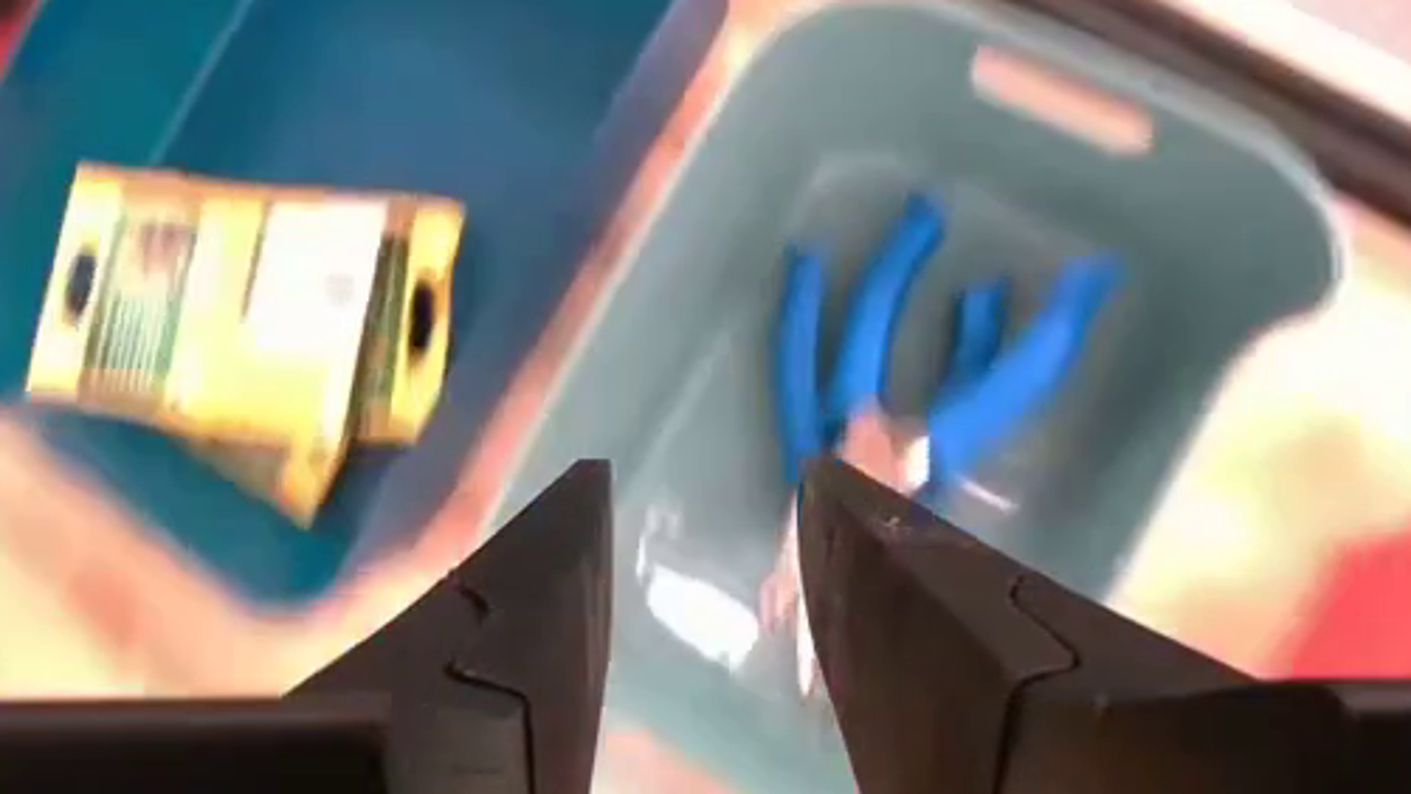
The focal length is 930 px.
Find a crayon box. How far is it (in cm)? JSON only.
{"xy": [246, 333], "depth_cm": 29.5}
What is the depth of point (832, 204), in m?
0.295
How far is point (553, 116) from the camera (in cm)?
32.0
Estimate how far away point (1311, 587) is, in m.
0.262
